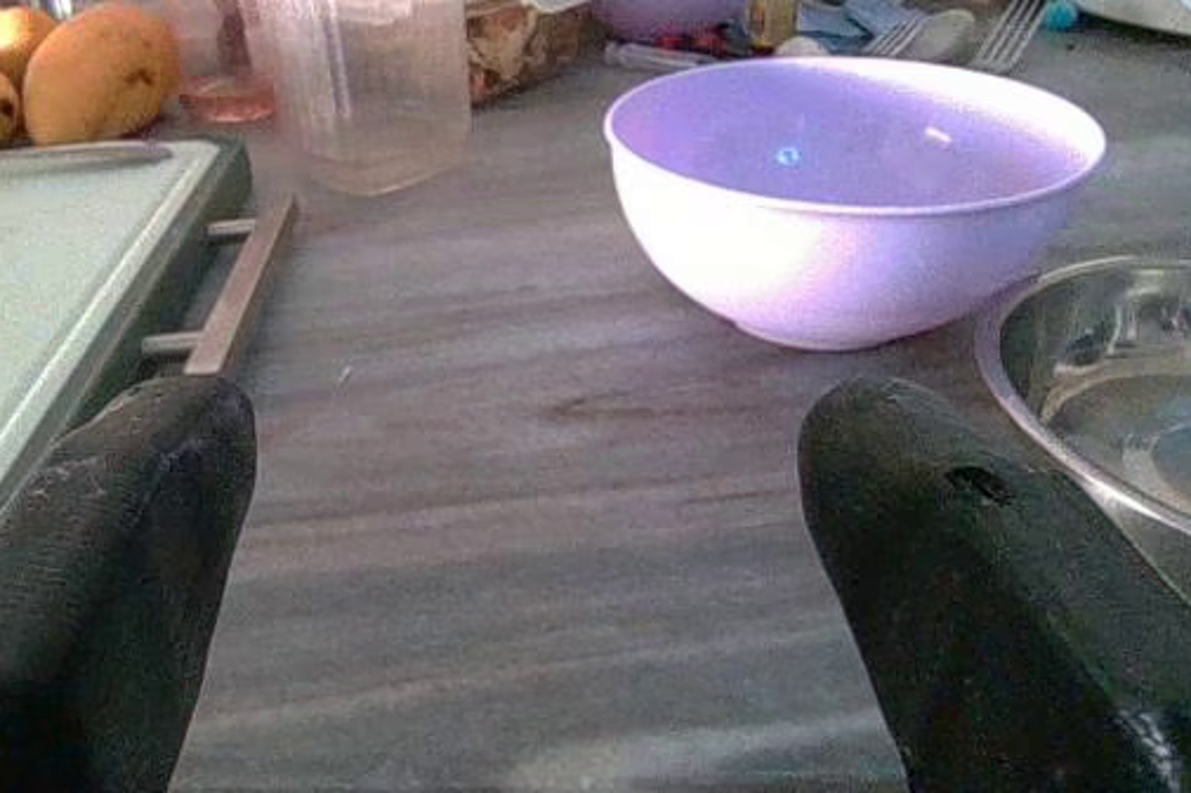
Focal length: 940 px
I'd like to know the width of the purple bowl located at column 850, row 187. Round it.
About 11 cm.
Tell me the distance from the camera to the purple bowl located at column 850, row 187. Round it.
About 32 cm.
